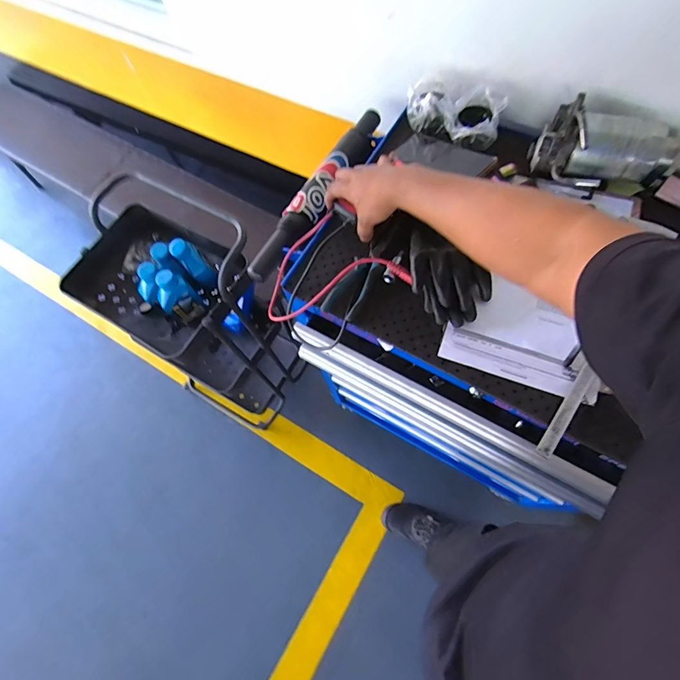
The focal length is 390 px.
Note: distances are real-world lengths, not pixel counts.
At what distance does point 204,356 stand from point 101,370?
2.620 feet

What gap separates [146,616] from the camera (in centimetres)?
126.5

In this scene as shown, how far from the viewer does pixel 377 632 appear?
124.6 centimetres

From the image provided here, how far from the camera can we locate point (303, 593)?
1.290 m

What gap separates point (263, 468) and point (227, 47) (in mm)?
1269

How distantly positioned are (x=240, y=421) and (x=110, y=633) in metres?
0.755

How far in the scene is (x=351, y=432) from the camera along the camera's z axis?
1.411 metres

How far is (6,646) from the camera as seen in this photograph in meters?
1.219

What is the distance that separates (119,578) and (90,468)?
41.3 cm

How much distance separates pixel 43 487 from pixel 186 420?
56.5 centimetres

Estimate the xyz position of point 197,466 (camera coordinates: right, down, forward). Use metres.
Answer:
(-0.527, 0.470, 1.454)

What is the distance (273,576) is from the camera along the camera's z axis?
1316 mm

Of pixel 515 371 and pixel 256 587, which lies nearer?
pixel 515 371

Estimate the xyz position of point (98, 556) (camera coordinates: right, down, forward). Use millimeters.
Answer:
(-837, 750, 1358)

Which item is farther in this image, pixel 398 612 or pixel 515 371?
pixel 398 612

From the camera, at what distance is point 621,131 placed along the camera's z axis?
1.879 ft

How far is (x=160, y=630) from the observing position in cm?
125.3

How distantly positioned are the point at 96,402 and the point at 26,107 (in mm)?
1370

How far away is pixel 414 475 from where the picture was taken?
4.451 feet

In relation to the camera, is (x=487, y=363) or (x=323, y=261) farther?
(x=323, y=261)

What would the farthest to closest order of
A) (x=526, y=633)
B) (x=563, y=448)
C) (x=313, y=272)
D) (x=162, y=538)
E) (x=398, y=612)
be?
(x=162, y=538) → (x=398, y=612) → (x=313, y=272) → (x=563, y=448) → (x=526, y=633)

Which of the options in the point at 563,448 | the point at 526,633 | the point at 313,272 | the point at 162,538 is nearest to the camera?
the point at 526,633

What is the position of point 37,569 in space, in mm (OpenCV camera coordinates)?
(-1030, 780, 1337)
